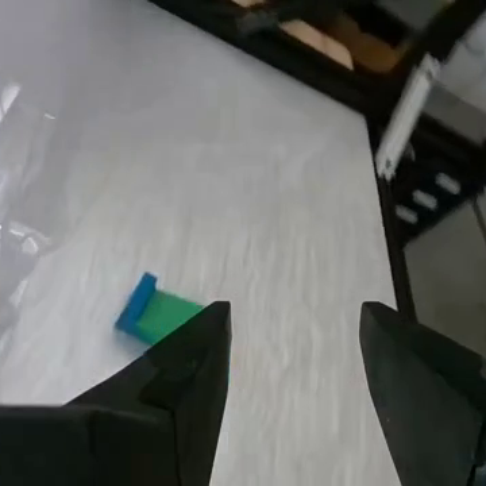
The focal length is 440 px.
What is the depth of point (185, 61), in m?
0.48
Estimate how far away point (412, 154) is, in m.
0.64
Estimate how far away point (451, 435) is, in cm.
6.3
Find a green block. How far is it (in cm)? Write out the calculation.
Position in the image: (168, 312)
Edge pixels: (137, 332), (181, 298)
Size in the image = sqrt((181 - 137)^2 + (332 - 298)^2) = 56 px
Actual size ≈ 3.4 cm
Depth = focal length * actual size / size in the image = 440 * 3.4 / 56 = 26.7 cm
